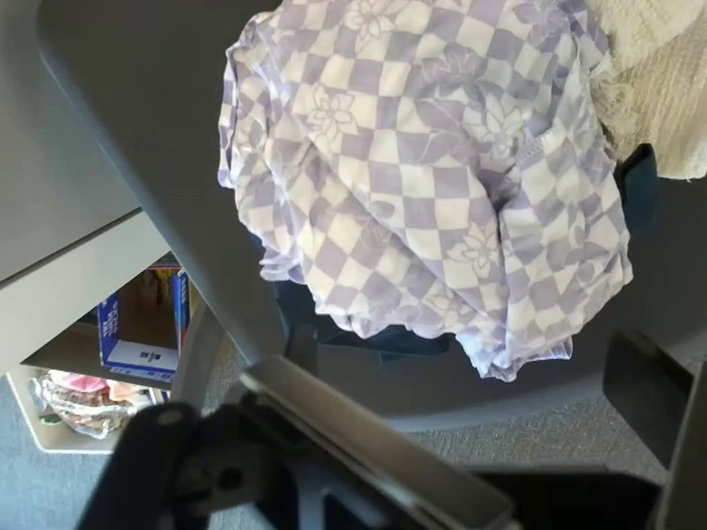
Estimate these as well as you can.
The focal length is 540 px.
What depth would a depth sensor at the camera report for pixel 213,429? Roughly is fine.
About 11 cm
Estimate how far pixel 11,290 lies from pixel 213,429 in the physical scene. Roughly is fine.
About 58 cm
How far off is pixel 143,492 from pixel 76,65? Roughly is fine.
About 42 cm
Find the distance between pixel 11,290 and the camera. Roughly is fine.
About 58 cm
